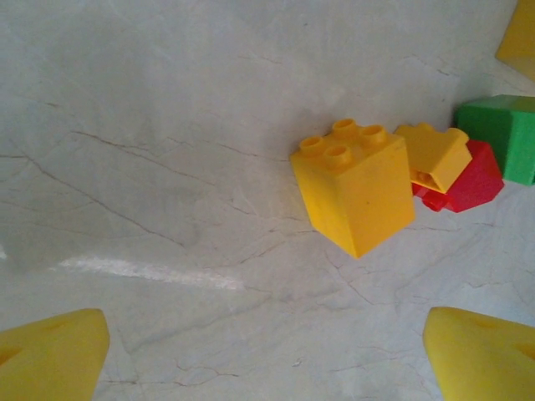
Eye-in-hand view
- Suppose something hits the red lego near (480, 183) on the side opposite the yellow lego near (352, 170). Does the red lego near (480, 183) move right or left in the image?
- left
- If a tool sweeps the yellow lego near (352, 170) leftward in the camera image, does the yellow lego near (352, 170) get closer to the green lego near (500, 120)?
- no
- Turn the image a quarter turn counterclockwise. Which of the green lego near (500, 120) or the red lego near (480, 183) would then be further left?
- the green lego
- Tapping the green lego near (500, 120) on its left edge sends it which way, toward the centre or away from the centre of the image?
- away from the centre
